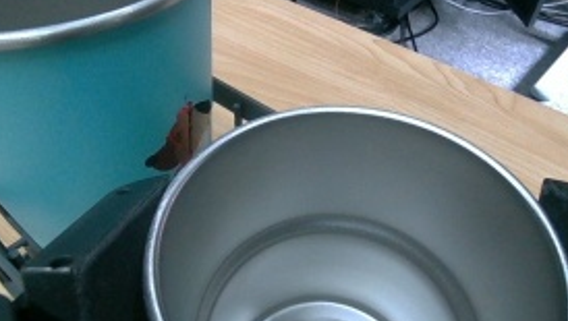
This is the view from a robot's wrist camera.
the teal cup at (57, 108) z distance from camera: 92 millimetres
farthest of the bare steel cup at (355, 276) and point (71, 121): the bare steel cup at (355, 276)
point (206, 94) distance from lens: 130 millimetres
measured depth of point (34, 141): 98 millimetres
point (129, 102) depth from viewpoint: 100 millimetres
